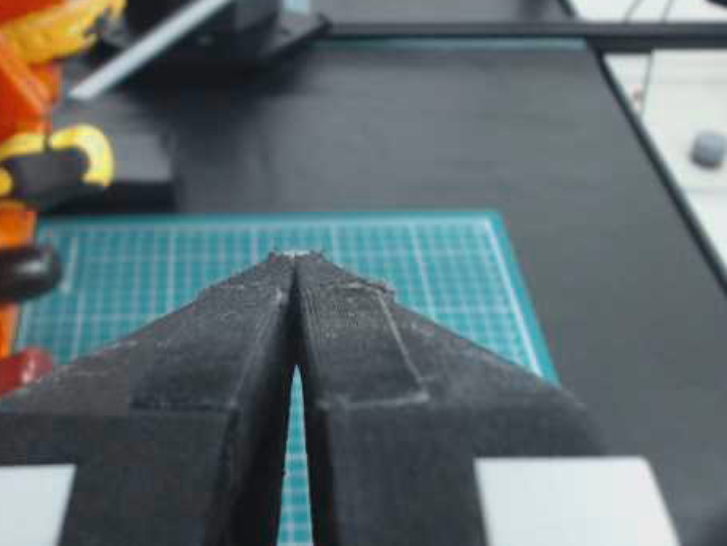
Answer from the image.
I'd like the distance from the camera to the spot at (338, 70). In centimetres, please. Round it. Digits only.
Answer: 72
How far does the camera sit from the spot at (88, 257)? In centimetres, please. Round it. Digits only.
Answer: 55
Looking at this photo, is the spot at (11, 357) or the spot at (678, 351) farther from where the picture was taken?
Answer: spot at (678, 351)
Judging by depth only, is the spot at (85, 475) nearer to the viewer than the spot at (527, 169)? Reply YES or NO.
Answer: YES
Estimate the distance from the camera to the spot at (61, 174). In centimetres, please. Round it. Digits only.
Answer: 34
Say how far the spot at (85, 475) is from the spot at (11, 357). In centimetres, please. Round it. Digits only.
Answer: 23
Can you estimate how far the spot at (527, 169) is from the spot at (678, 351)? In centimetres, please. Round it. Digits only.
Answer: 16
